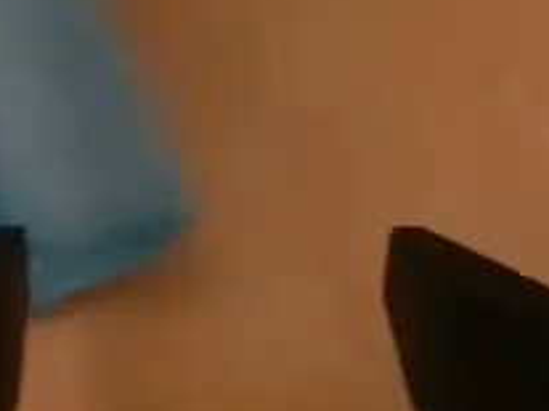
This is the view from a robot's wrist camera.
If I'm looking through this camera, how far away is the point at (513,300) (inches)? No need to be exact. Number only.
3
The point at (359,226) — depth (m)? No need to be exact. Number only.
0.16
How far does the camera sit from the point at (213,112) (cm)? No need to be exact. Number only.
16
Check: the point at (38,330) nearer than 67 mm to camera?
nope
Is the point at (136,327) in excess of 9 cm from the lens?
yep
